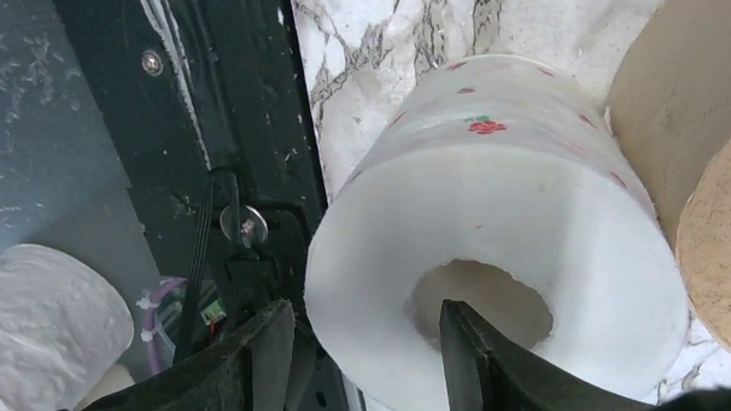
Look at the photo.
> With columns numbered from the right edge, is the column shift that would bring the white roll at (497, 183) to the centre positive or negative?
positive
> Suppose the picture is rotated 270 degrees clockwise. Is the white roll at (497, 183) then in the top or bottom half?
top
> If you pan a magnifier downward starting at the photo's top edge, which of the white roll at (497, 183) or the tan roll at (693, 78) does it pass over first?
the tan roll
